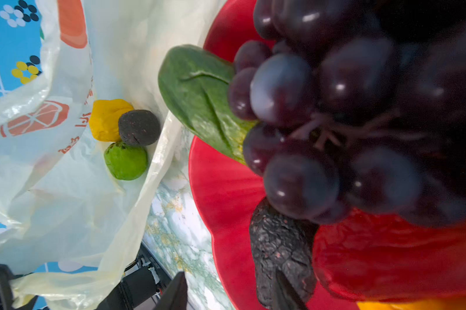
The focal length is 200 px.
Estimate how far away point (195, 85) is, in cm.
9.6
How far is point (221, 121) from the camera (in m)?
0.09
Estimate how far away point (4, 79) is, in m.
0.43
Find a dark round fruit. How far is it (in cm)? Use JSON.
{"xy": [138, 127], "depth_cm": 26.9}
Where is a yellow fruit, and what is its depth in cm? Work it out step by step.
Location: (109, 120)
Opposite edges: (98, 140), (116, 99)
Size in the image = √((116 - 98)² + (140 - 99)²) = 45 px
Actual size ≈ 7.4 cm
Depth = focal length · actual size / size in the image = 200 · 7.4 / 45 = 32.9 cm
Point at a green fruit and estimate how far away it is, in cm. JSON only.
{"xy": [126, 160], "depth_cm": 32.0}
